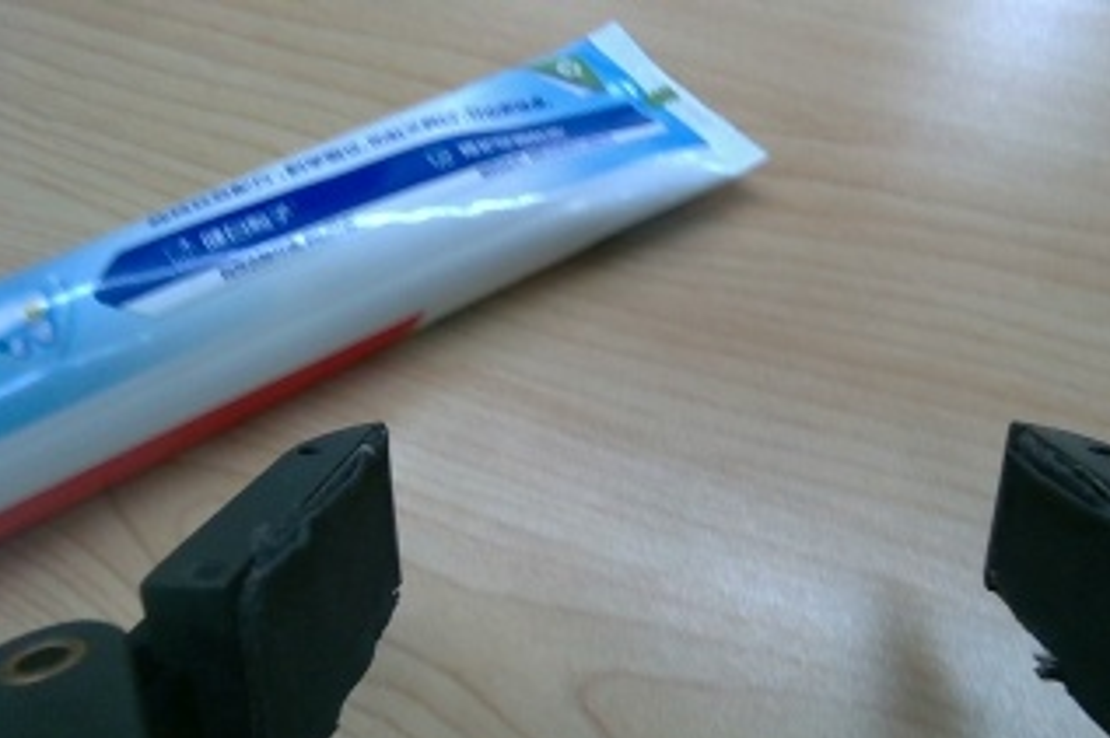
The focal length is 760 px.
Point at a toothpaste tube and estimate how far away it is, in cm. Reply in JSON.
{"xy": [89, 365], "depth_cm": 12.0}
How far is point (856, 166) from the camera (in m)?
0.170
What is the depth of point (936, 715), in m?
0.113
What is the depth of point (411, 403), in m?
0.147
